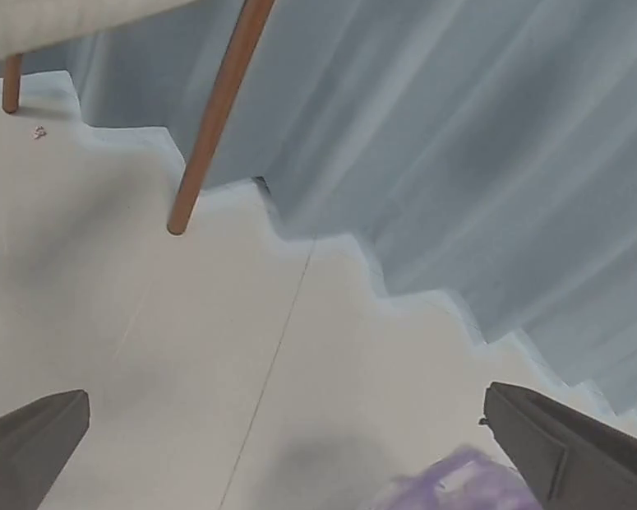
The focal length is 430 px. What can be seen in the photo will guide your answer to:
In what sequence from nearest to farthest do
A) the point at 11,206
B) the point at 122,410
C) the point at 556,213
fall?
1. the point at 122,410
2. the point at 11,206
3. the point at 556,213

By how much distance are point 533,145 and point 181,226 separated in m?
0.477

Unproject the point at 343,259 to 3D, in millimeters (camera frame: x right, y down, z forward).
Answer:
(43, 8, 736)

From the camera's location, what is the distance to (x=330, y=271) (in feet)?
2.309

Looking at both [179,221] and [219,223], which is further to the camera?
[219,223]

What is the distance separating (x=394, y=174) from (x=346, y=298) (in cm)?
20.8

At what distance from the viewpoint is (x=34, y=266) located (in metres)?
0.449

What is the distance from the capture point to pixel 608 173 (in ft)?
1.852

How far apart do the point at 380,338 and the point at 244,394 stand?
0.815 ft

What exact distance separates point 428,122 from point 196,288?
39.0 centimetres

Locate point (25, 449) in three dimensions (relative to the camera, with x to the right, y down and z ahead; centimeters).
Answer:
(-5.5, 4.0, 6.9)

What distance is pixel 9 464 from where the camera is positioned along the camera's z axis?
0.064 m

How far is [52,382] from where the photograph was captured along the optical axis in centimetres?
39.4

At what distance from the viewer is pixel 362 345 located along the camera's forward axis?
2.115ft

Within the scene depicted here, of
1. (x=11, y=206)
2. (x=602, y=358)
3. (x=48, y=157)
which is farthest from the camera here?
(x=602, y=358)

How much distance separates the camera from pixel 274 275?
2.098ft

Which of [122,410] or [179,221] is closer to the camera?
[122,410]

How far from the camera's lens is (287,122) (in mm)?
621

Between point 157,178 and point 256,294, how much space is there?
0.788 ft

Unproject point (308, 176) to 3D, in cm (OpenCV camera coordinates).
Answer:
(-1.3, -11.2, 60.6)

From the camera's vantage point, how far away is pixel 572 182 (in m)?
0.599

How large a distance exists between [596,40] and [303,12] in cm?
35.4

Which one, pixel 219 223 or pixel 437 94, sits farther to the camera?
pixel 219 223
